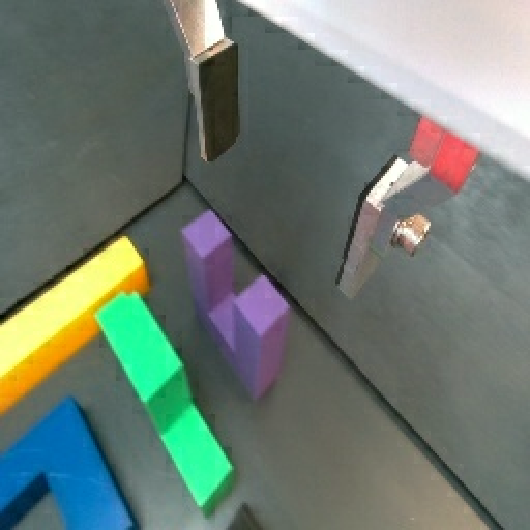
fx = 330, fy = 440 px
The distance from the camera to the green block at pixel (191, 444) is 24.7 centimeters.
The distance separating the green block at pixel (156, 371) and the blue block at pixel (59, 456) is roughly 11.2 centimeters.
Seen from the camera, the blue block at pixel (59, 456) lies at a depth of 25.1 centimeters.
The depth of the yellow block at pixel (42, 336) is 29.0 centimeters.
